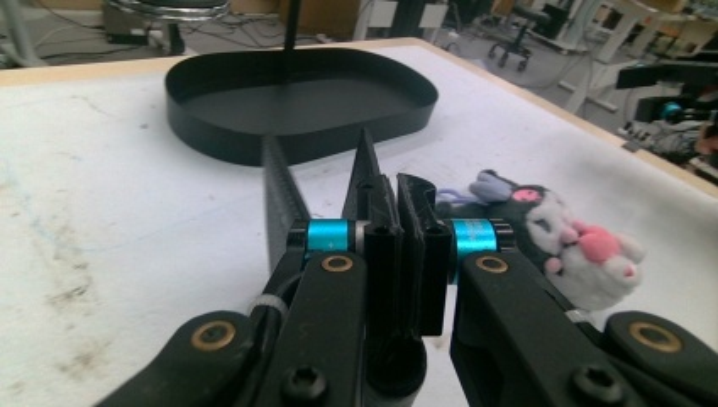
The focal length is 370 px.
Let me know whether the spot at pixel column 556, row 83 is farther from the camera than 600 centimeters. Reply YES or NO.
NO
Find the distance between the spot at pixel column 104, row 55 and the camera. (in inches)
Maybe 64.7 inches.
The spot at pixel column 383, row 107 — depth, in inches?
The spot at pixel column 383, row 107 sits about 16.9 inches away.
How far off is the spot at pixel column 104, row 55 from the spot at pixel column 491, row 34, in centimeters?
Roughly 341.8 centimeters in a straight line.
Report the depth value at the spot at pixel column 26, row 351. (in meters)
About 0.158 meters from the camera.
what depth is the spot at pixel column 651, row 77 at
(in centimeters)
Maybe 43.4 centimeters.
